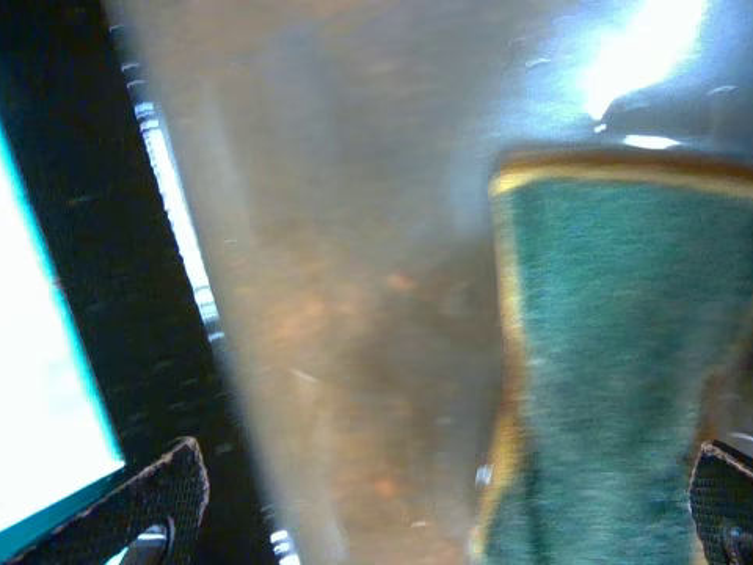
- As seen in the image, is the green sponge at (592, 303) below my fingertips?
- No.
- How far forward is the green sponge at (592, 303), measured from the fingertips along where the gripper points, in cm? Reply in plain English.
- The along-axis distance from the fingertips to the green sponge at (592, 303) works out to 1.8 centimeters.
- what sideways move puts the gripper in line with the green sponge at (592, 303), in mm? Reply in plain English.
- The arm's lateral step to align the jaws with the green sponge at (592, 303) is 29 millimeters to the right.
